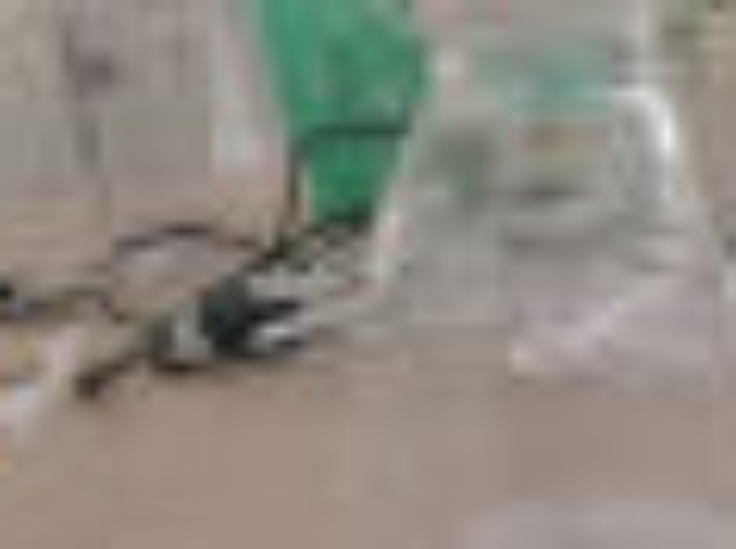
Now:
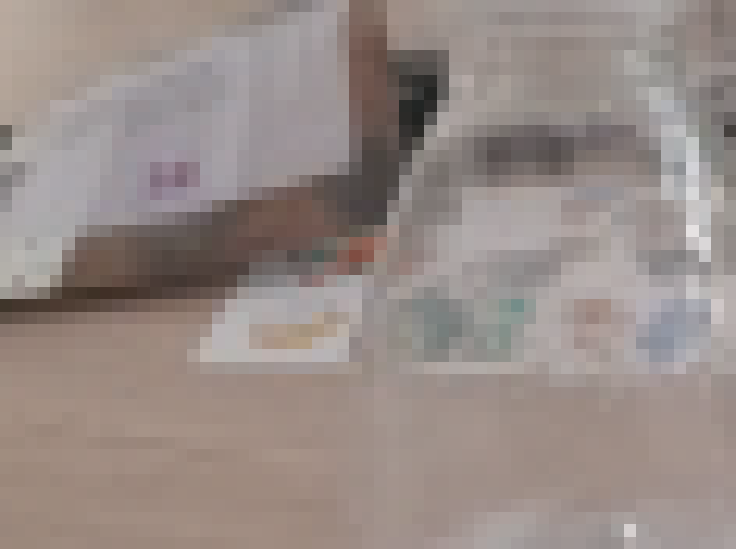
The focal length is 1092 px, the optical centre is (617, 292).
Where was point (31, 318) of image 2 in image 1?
out of view
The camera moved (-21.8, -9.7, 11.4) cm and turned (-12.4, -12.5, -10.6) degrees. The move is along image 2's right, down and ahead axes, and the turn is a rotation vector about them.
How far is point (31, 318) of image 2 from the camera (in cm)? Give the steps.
Match in image 1: out of view, so can't triangulate
Depth by eye ≈ 36.9 cm
